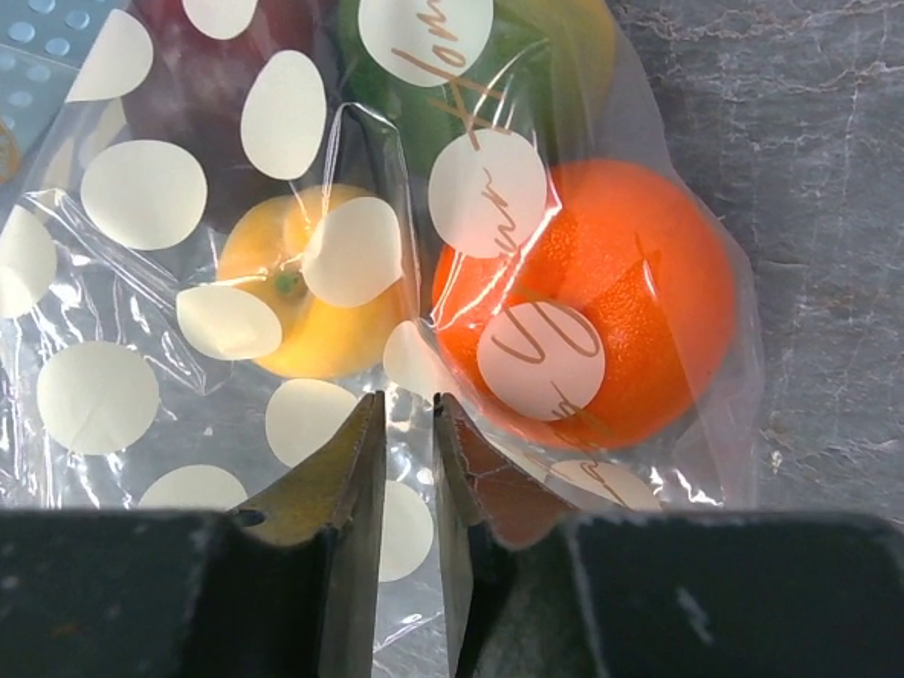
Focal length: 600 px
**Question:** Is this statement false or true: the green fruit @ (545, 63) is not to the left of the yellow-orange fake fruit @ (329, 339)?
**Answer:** true

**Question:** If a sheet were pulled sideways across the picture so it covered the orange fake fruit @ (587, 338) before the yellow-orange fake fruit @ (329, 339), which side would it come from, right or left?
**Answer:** right

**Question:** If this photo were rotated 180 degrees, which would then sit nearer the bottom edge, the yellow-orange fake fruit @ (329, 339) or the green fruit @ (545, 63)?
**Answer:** the green fruit

